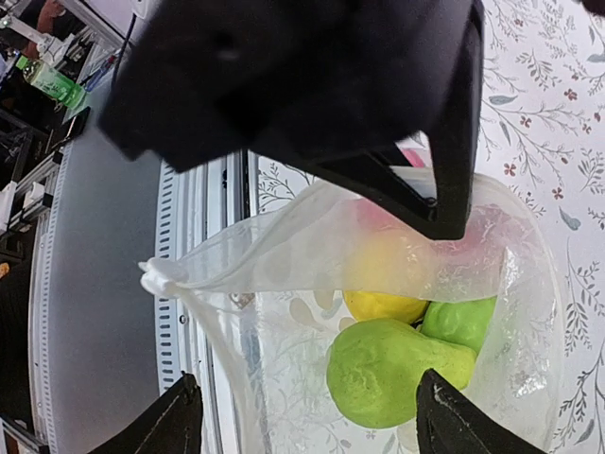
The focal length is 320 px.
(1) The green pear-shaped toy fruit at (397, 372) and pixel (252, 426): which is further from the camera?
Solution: Pixel (252, 426).
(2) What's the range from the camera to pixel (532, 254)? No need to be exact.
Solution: Around 8 centimeters.
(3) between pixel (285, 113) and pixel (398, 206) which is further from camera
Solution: Pixel (398, 206).
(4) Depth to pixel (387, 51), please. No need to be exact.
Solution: Around 3 centimeters.
